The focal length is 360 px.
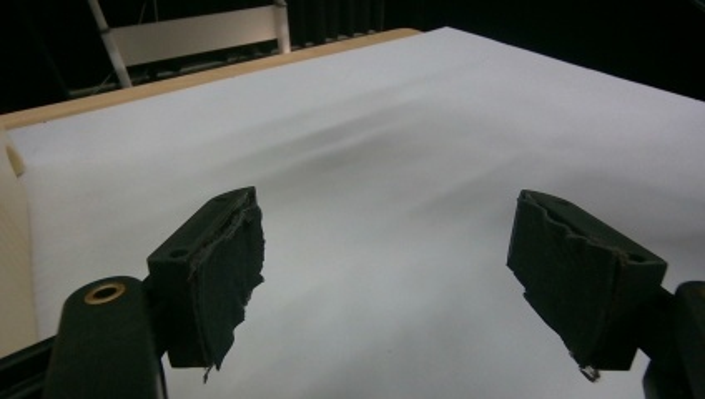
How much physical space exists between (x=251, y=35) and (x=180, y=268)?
1.298 meters

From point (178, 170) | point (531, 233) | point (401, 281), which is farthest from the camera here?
point (178, 170)

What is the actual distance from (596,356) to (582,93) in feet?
1.506

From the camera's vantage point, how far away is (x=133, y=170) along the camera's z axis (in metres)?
0.304

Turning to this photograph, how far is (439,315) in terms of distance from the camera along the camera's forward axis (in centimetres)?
20.2

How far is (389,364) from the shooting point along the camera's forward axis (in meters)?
0.181

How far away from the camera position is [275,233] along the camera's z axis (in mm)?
250

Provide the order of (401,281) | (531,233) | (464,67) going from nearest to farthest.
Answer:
(531,233) < (401,281) < (464,67)

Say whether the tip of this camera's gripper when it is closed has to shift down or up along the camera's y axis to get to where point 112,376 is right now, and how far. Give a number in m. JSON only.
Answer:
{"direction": "down", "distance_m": 0.017}

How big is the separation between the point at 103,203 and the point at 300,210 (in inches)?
5.86

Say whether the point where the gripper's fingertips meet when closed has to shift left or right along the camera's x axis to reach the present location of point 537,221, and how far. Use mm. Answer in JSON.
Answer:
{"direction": "right", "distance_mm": 35}

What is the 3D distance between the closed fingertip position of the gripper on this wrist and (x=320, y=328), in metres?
0.106

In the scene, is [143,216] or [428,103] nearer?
[143,216]

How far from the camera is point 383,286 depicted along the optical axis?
0.712ft

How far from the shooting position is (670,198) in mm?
283

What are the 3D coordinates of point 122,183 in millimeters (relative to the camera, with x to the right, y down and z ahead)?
(-186, -13, 289)

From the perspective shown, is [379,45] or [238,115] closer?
[238,115]

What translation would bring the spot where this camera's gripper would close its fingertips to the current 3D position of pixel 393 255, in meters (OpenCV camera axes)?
(0.017, 0.029, 0.123)

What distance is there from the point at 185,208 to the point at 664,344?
0.896ft

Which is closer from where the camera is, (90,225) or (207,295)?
(207,295)

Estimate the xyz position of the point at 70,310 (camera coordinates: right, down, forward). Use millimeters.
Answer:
(-48, 19, 61)

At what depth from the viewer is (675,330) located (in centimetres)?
6.2

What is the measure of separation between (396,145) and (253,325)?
208 mm

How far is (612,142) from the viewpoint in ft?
1.147

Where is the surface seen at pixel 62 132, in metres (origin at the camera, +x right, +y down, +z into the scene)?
(-0.286, -0.067, 0.353)

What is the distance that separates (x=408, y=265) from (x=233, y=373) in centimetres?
11.6

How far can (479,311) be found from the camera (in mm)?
204
